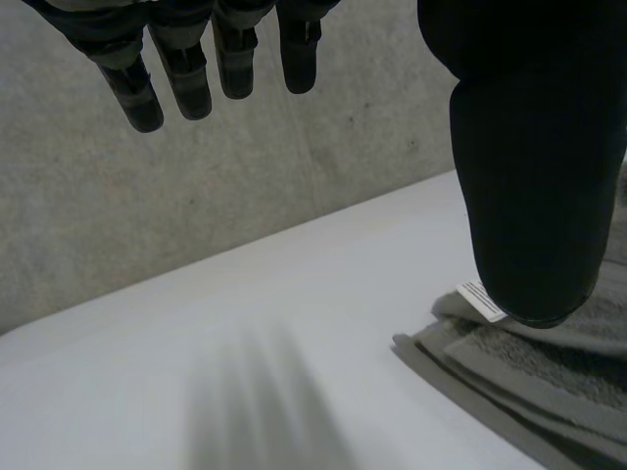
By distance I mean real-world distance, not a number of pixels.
Measured point to point, pixel x=419, y=381 and pixel x=338, y=172 are 49 centimeters apart.
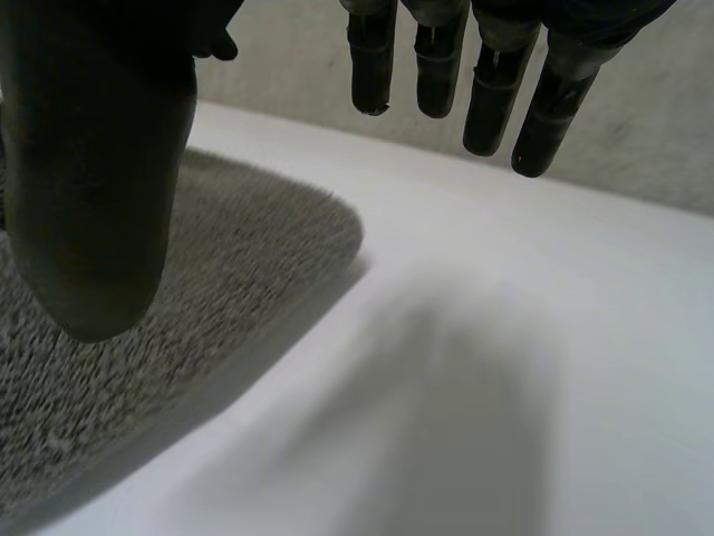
Measured point to point, pixel x=647, y=308 and pixel x=456, y=143 are 37 centimeters apart.
